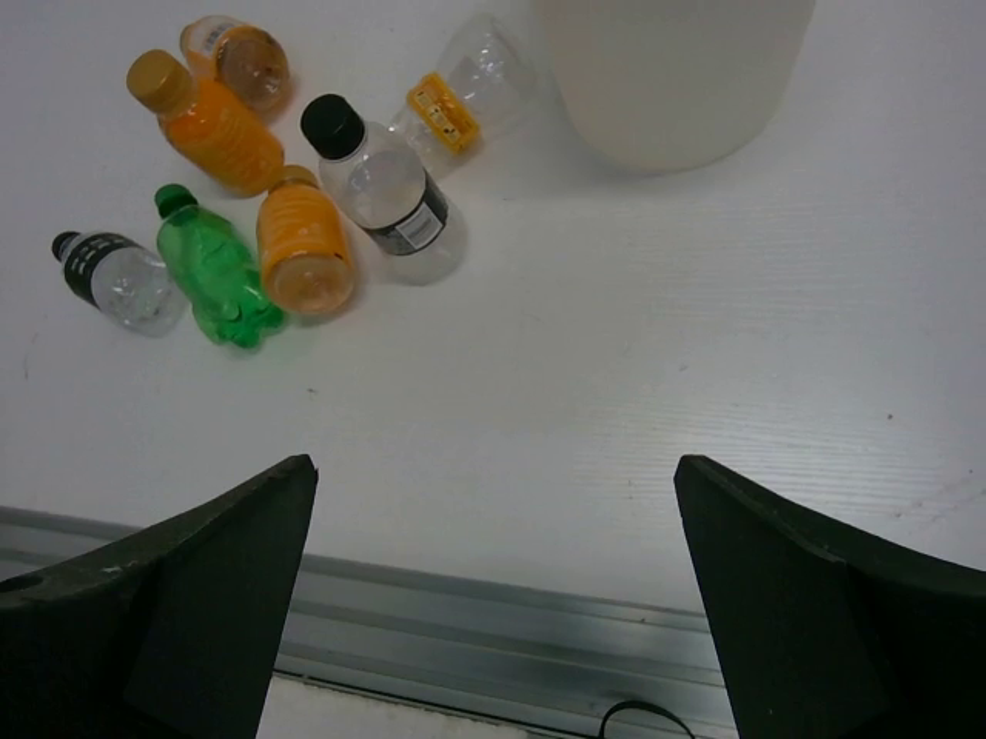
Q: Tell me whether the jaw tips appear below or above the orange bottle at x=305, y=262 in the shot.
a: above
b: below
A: b
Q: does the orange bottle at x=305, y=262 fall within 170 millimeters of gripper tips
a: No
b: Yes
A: a
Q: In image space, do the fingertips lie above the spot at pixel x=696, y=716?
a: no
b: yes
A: b
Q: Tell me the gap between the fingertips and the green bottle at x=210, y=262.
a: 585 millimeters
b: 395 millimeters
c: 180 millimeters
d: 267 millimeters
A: b
